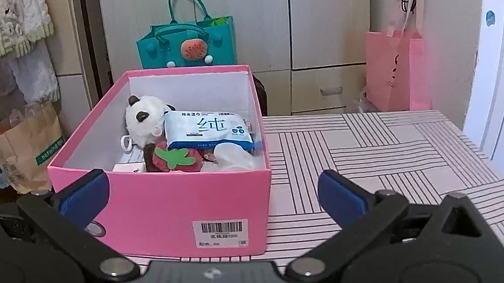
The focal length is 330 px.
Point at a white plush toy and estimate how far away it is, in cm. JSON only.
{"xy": [146, 111], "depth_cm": 48.1}
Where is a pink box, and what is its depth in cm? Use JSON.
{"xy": [153, 213], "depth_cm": 27.9}
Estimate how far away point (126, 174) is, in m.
0.262
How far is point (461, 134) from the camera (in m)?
0.456
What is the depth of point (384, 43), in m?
0.962
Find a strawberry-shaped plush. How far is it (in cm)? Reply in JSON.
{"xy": [187, 158], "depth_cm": 42.4}
